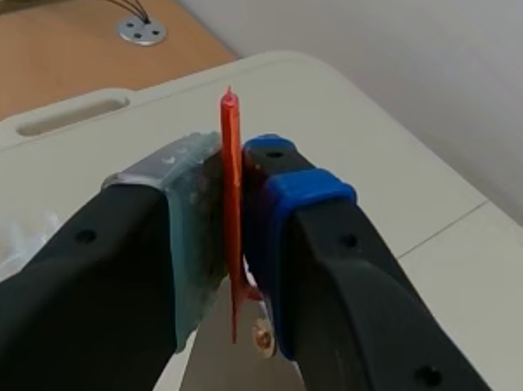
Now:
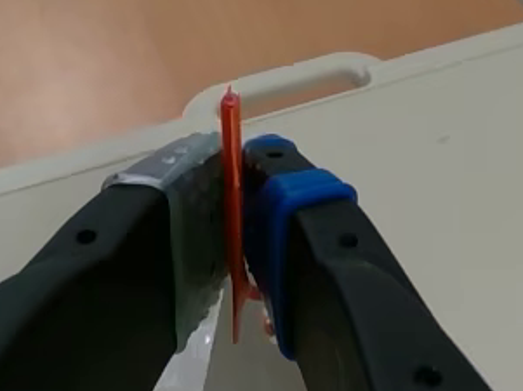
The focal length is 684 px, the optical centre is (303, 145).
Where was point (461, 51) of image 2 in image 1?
[190, 81]
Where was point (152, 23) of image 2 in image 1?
out of view
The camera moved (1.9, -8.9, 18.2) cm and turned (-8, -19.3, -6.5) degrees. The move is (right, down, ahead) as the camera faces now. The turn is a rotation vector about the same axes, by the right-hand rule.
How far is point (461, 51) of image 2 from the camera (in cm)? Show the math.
Match in image 1: (190, 81)
Lens distortion: small
Corrected for the turn = (190, 81) rotated by (8, 19.3, 6.5) degrees = (436, -18)
Shift in y = -18 − 51 = -69 px
Pixels from centre = -18 − 145 = -163 px
Depth = (focal length × move down − pixels from centre × move ahead) ÷ shift = (684 × (-8.9) − (-163) × 18.2) ÷ (-69) = (-6087.6 − (-2966.6)) ÷ (-69) = -3121 ÷ (-69) = 45.2 cm
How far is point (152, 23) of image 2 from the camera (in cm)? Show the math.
Match in image 1: out of view, so can't triangulate
Depth ≈ 77.7 cm
